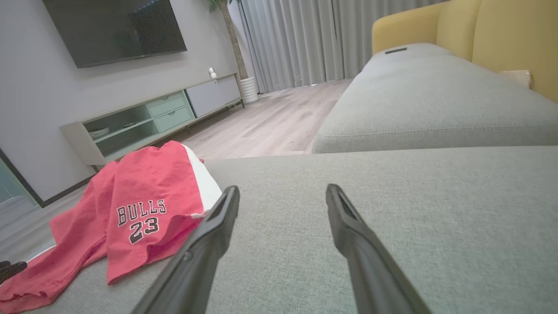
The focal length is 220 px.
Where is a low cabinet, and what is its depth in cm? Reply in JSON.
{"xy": [152, 120], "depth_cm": 198.9}
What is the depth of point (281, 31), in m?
3.436
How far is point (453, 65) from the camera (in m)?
0.840
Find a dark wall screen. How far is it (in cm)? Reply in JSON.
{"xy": [113, 29], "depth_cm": 186.7}
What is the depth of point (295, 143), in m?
1.484
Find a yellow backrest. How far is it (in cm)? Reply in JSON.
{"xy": [479, 30], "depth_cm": 100.1}
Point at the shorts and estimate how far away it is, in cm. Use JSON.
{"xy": [144, 187], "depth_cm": 30.6}
